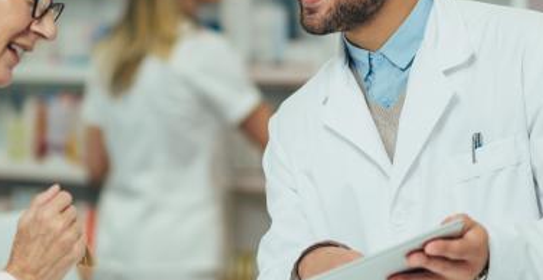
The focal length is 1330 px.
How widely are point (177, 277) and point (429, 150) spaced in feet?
7.47

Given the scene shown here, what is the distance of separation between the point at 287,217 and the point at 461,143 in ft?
1.05

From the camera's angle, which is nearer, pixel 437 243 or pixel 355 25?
pixel 437 243

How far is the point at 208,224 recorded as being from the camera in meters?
4.43

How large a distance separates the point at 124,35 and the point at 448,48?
7.29ft

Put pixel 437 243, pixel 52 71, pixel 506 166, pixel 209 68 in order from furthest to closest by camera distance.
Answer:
1. pixel 52 71
2. pixel 209 68
3. pixel 506 166
4. pixel 437 243

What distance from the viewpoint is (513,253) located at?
199cm

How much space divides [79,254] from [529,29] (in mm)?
842

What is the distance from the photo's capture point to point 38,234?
196cm

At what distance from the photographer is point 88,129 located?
467cm

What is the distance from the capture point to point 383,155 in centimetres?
226

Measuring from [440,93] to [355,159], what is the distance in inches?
7.2

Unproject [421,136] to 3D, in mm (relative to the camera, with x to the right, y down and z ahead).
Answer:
(248, -6, 2234)

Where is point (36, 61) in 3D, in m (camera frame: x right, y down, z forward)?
(-0.95, -0.32, 5.32)

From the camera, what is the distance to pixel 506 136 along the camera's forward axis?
87.8 inches

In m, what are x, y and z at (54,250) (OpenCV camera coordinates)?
(-0.32, 0.16, 1.96)

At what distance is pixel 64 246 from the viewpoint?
197 cm

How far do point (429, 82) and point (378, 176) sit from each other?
18 cm

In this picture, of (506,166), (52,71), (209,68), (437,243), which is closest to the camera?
(437,243)

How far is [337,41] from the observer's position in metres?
4.49

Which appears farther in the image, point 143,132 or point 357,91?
point 143,132

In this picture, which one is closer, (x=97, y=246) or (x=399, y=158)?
(x=399, y=158)

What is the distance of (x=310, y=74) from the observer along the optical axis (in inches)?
183
